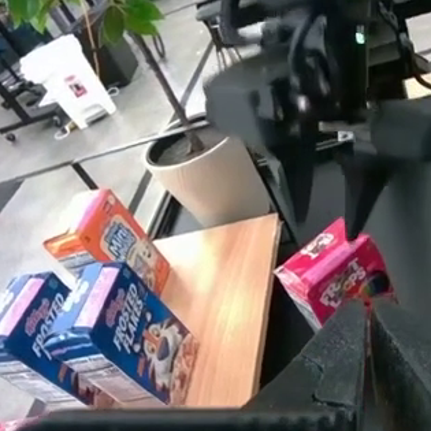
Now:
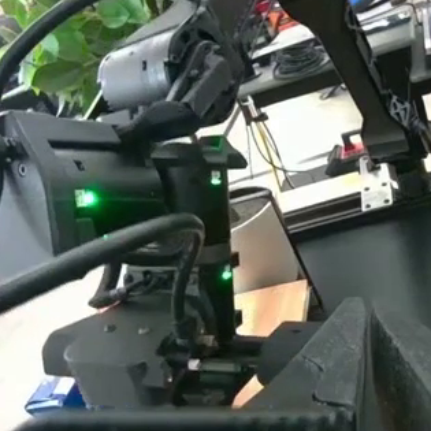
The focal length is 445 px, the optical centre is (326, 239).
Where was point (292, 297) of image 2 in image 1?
[261, 233]
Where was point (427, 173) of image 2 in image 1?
[410, 100]
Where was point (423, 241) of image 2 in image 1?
[402, 174]
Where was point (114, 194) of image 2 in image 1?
moved
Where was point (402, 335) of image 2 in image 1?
on the gripper
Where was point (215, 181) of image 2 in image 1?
moved
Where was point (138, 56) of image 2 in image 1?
moved
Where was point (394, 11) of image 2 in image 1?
out of view
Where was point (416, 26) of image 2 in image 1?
out of view
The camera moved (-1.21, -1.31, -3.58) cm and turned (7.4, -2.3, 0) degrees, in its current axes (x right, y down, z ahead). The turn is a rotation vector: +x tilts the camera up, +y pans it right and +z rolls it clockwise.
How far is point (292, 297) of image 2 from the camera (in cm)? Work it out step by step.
Same point in image 1: (261, 233)
Lens distortion: small
Without the rotation = (261, 233) rotated by (-7.4, 2.3, 0) degrees = (279, 291)
Disparity in x = 279 − 292 = -13 px
Pixels from centre = 279 − 326 = -47 px
Depth = (focal length × move right − pixels from centre × move ahead) / disparity = (445 × (-1.21) − (-47) × (-3.58)) / (-13) = (-538.45 − 168.26) / (-13) = -706.71 / (-13) = 54.4 cm
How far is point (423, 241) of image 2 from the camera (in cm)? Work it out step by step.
Same point in image 1: (402, 174)
Lens distortion: small
Without the rotation = (402, 174) rotated by (-7.4, 2.3, 0) degrees = (420, 232)
Disparity in y = 232 − 241 = -9 px, too small to triangulate
Estimated depth ≈ 62.0 cm
